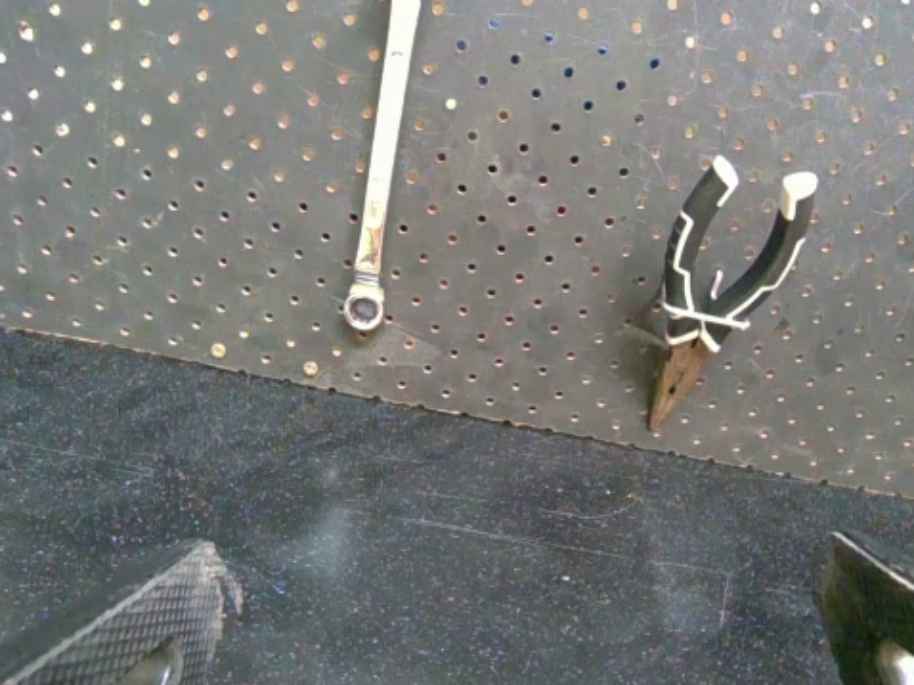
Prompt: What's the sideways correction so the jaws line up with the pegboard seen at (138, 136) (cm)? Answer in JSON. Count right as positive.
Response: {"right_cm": -19.8}

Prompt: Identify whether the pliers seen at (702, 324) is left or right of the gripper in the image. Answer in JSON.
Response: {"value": "right"}

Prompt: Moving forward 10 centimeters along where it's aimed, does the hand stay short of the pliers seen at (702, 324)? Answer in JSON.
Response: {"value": true}

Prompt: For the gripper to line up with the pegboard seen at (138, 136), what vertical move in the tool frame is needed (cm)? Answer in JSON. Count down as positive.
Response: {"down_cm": -3.1}

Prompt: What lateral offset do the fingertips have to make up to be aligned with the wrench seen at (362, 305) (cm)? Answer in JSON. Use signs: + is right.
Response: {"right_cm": -9.5}

